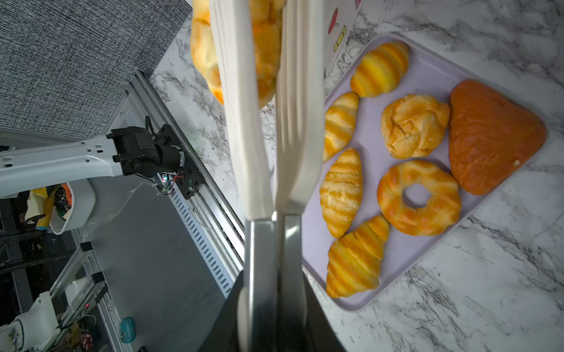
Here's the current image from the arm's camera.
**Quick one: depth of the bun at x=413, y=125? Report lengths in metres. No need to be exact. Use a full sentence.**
Measured from the camera, the bun at x=413, y=125 is 0.28m away.

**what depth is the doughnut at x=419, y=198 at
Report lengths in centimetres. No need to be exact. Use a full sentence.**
Along the camera's viewing axis, the doughnut at x=419, y=198 is 30cm out.

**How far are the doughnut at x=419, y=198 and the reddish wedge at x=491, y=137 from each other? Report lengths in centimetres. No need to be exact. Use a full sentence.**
The segment joining the doughnut at x=419, y=198 and the reddish wedge at x=491, y=137 has a length of 11cm.

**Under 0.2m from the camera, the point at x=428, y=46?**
no

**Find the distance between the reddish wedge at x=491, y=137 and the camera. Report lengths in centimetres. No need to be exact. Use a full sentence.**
The range from the camera to the reddish wedge at x=491, y=137 is 24cm.

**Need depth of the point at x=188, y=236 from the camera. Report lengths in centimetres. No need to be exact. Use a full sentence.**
From the viewpoint of this photo, the point at x=188, y=236 is 49cm away.

